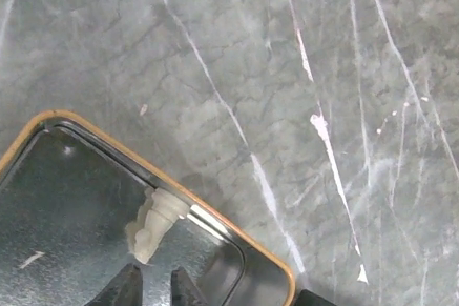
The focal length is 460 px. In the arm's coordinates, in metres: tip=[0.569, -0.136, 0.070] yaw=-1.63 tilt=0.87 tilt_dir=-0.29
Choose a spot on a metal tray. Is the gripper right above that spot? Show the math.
Metal tray: pixel (32, 252)
Going straight down, the gripper lands at: (130, 255)
Error right in the image ≈ -0.042 m
Error up in the image ≈ 0.001 m
Image right, in the arm's axes = (cos(yaw), sin(yaw)) = (cos(-1.63), sin(-1.63)) = (-0.059, -0.998)
Image up, in the arm's axes = (-sin(yaw), cos(yaw)) = (0.998, -0.059)
Move = error right × image right + error up × image up = -0.042 × (-0.059, -0.998) + 0.001 × (0.998, -0.059) = (0.003, 0.042) m
New position = tip + move = (0.569, -0.136) + (0.003, 0.042) = (0.572, -0.094) m
Length of the move = √(0.003² + 0.042²) = 0.042 m
Lined up (within 0.02 m)? 0.042 ≥ 0.02, so no
